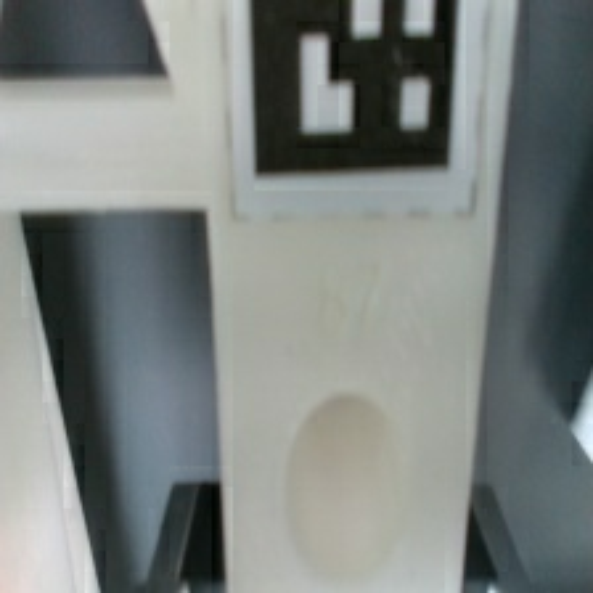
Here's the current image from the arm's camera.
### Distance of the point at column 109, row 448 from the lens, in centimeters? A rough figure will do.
Its depth is about 15 centimeters.

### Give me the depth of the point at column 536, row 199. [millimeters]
It's 135 millimeters away.

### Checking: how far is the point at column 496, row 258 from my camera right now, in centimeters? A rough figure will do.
Somewhere near 14 centimeters.

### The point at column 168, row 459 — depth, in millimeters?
That's 155 millimeters.

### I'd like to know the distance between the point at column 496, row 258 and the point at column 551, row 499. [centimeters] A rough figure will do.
About 6 centimeters.

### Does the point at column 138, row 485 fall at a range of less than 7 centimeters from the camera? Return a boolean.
False

